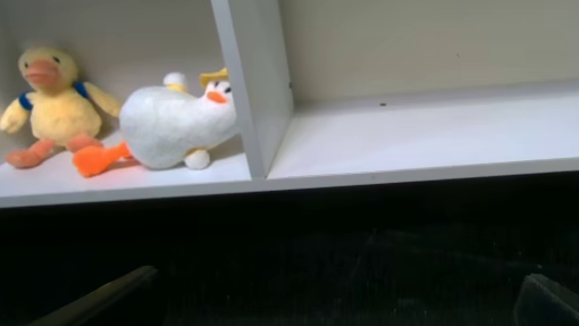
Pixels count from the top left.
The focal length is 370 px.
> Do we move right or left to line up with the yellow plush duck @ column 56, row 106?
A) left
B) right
A
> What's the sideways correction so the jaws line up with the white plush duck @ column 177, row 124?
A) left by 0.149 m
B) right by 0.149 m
A
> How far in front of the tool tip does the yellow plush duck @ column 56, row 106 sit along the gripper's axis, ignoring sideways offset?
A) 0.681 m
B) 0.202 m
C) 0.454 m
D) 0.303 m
D
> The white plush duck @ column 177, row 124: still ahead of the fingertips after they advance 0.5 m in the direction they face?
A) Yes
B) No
B
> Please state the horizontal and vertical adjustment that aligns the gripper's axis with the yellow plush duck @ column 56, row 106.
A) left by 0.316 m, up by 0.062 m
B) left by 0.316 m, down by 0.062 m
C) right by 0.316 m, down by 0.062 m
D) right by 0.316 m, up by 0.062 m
B
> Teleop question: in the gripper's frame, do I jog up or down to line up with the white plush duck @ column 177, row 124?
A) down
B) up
A
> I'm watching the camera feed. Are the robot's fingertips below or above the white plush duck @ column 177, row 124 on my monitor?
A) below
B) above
A
